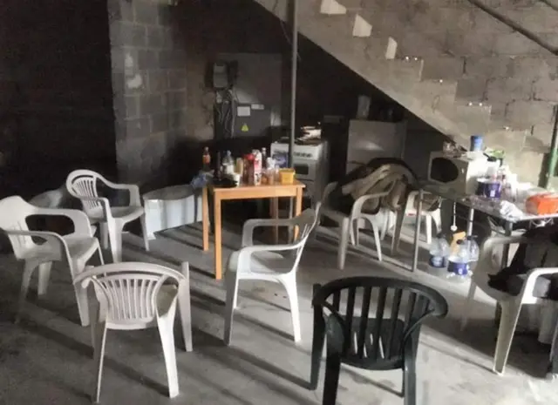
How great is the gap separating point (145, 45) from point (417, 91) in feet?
7.49

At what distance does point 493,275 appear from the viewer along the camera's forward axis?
289cm

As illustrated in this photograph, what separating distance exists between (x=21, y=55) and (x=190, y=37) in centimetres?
157

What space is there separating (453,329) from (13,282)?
2.81m

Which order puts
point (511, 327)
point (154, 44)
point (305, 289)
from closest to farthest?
point (511, 327), point (305, 289), point (154, 44)

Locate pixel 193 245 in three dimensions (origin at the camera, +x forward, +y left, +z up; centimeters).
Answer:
(441, 68, -34)

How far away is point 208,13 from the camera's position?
211 inches

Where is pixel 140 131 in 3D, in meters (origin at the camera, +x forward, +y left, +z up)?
(4.68, 1.17, 0.60)

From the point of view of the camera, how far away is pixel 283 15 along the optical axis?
4.11m

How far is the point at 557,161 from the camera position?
4434 mm

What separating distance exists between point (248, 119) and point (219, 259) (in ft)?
7.16

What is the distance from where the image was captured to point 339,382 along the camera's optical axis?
2656 mm

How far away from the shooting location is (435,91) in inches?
161

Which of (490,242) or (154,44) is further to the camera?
(154,44)

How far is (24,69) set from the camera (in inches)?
203

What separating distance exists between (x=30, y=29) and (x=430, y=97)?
3.62 m

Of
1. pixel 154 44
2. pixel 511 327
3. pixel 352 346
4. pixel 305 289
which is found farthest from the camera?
pixel 154 44

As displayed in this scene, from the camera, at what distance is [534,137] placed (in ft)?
14.9

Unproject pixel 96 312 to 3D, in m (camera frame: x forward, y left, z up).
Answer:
(2.49, 0.82, -0.50)

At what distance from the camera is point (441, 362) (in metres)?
2.84

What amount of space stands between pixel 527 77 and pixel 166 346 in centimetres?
382

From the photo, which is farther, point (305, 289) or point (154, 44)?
point (154, 44)

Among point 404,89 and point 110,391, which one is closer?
point 110,391
